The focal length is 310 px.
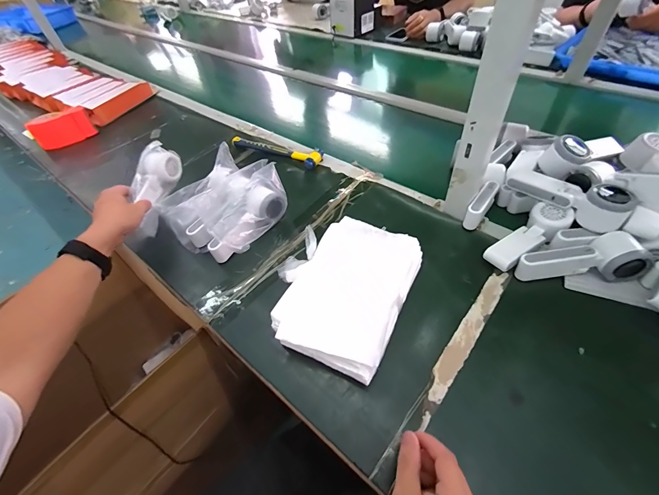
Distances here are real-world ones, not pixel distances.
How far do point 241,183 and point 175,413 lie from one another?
1.518 ft

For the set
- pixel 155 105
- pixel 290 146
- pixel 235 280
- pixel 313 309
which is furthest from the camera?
pixel 155 105

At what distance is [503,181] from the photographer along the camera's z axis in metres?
0.568

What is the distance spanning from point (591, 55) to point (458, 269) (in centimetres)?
81.0

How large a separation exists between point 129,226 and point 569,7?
160.4 centimetres

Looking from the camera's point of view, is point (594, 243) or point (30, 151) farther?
point (30, 151)

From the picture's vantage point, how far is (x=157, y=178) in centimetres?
61.1

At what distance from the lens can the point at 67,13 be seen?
1.762 metres

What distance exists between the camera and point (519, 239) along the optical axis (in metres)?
0.491

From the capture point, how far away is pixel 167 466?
63.3cm

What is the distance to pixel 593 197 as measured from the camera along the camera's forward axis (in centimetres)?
46.2

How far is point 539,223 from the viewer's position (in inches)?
19.94

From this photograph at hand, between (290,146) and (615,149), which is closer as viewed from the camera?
(615,149)

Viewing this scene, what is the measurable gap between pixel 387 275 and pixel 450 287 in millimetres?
109

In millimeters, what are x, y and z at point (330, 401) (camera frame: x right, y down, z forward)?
(1, 193, 392)

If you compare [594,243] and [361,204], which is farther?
[361,204]

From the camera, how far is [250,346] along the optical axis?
464 mm

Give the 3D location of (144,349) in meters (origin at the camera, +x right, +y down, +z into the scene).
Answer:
(-0.577, 0.318, 0.978)

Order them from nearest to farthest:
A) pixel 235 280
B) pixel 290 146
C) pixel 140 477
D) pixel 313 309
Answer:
pixel 313 309 → pixel 235 280 → pixel 140 477 → pixel 290 146

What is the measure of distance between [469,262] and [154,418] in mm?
621

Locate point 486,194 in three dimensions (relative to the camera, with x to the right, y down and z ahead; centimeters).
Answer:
(27.0, -9.0, 53.9)

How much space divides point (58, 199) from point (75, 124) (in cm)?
148.8

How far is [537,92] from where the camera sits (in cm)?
95.1
